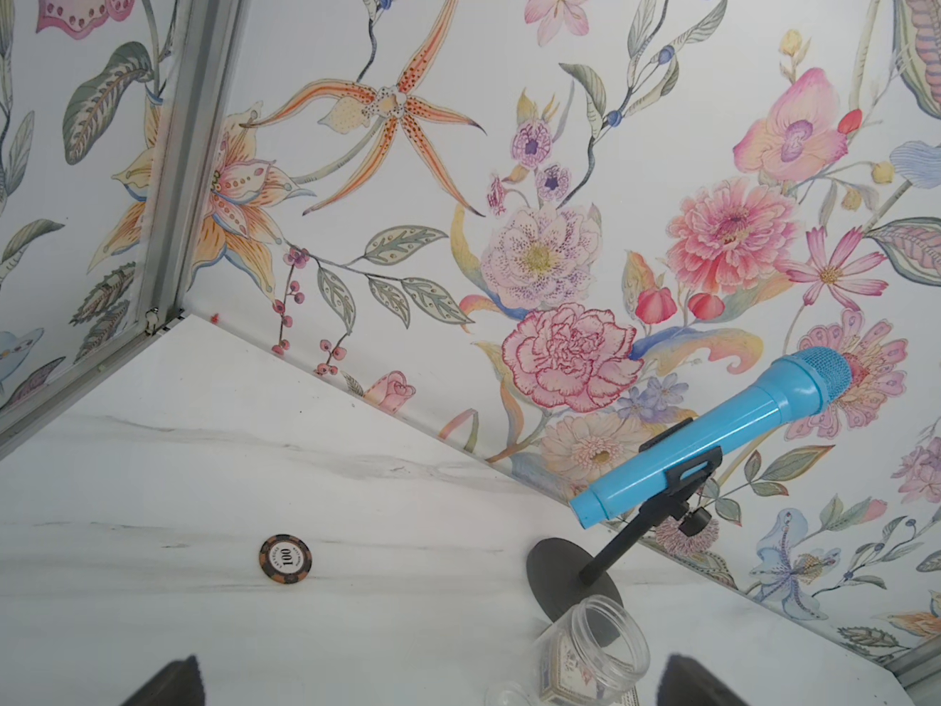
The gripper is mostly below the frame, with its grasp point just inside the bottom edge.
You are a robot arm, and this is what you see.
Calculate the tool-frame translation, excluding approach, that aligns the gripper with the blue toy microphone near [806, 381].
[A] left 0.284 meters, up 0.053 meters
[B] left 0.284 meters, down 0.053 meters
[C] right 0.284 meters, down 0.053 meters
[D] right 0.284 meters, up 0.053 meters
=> C
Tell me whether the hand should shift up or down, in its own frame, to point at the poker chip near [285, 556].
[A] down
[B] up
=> A
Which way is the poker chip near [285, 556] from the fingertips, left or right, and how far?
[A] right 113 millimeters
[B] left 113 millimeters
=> B
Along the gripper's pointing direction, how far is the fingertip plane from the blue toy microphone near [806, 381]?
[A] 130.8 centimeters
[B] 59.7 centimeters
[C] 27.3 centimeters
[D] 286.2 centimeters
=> C
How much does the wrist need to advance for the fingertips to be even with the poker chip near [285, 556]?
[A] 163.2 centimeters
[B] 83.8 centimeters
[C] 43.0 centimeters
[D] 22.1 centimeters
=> D
